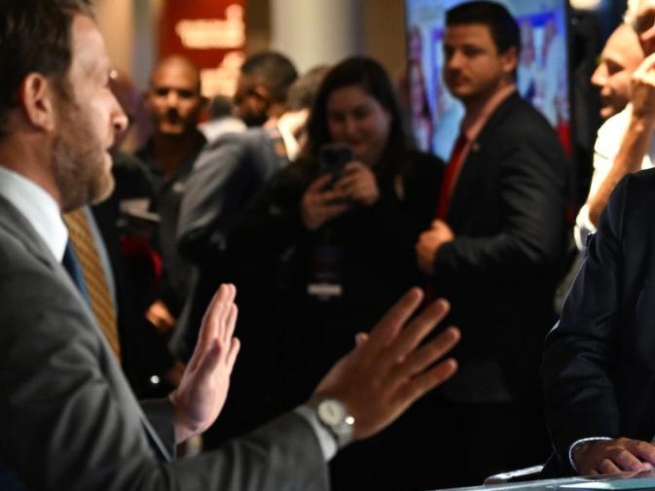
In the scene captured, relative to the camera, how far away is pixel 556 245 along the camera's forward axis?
14.6 ft

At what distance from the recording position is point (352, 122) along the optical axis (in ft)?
16.1

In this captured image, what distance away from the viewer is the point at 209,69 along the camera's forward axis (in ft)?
45.3

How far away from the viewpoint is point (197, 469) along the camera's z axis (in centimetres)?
178

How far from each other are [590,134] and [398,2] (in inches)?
486

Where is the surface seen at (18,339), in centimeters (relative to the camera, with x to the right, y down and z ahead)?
(-35, 11, 174)

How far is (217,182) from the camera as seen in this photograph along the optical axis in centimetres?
544

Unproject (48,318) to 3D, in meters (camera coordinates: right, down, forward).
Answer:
(-0.32, 0.08, 1.75)

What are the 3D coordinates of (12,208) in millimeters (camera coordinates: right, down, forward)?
(-385, -45, 1902)

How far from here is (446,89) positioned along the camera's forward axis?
536 centimetres

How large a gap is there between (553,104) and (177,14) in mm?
9371

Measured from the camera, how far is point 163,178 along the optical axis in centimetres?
687

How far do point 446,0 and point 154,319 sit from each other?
5.22 feet

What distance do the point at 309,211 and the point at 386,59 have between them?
1272 centimetres

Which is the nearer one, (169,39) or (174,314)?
(174,314)

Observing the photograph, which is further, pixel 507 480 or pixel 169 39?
pixel 169 39

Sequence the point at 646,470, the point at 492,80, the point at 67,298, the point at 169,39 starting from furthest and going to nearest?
the point at 169,39, the point at 492,80, the point at 646,470, the point at 67,298

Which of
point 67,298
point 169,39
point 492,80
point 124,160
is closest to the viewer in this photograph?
point 67,298

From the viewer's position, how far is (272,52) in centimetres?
682

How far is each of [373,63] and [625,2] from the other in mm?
845

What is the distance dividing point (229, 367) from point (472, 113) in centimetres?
265

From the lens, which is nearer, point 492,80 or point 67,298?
point 67,298

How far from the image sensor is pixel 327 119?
4.99 meters
